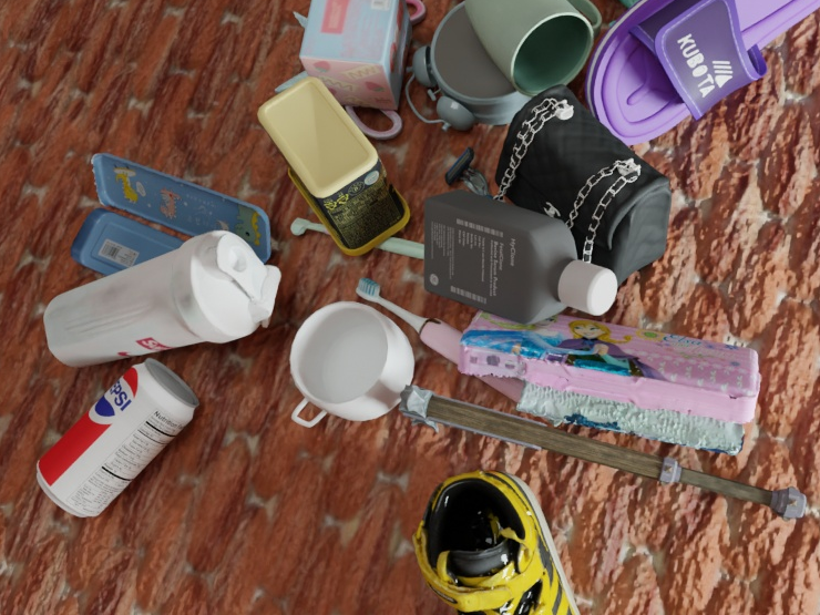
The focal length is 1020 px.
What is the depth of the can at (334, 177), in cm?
90.8
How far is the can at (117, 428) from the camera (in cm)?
89.1
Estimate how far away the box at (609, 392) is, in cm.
80.8
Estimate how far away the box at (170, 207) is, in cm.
97.0
